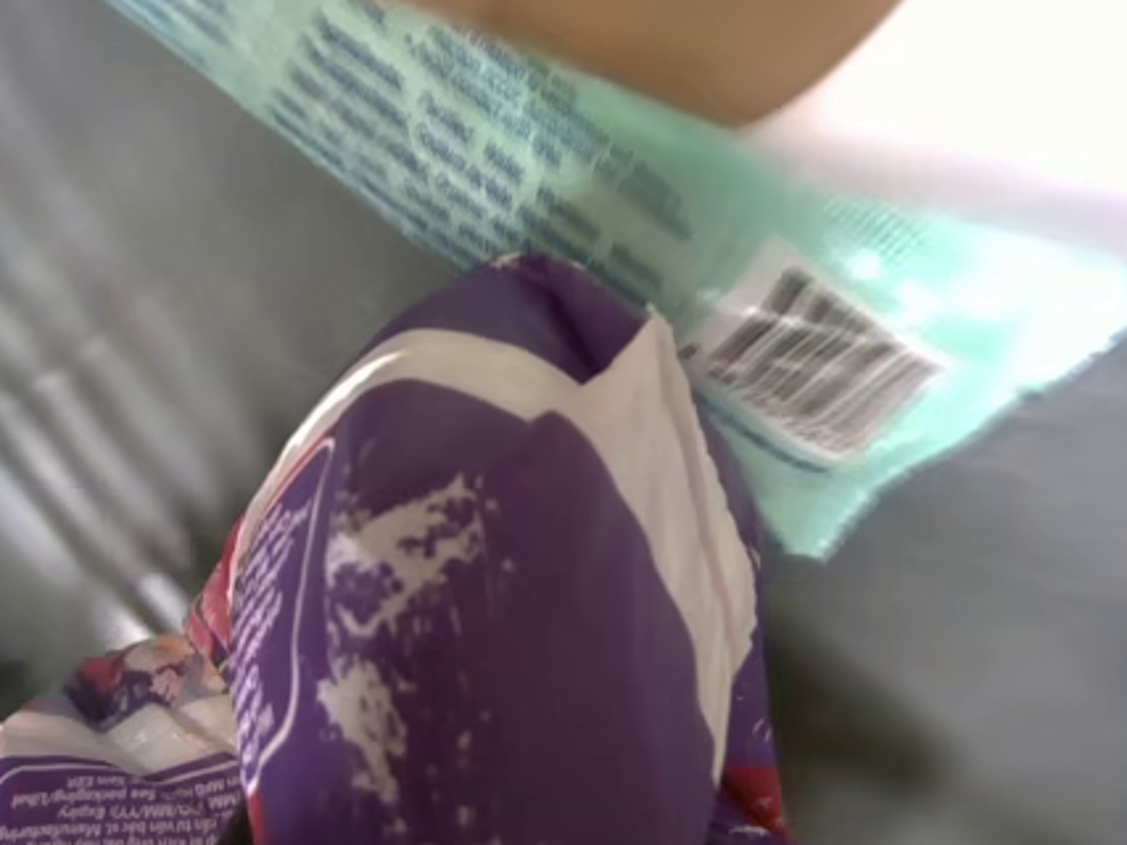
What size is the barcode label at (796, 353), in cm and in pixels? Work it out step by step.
Real size ≈ 2.4 cm
Opposite edges: (729, 307), (888, 417)
Size in pixels = √((888 - 729)² + (417 - 307)²) = 193 px
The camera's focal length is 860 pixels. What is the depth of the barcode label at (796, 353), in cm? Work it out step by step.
Depth = focal length × real size / size in pixels = 860 × 2.4 / 193 = 10.7 cm
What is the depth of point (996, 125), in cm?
9.2
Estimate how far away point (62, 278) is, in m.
0.132
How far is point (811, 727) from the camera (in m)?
0.127
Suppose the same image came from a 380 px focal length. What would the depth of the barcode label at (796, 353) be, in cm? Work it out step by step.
Depth = focal length × real size / size in pixels = 380 × 2.4 / 193 = 4.7 cm
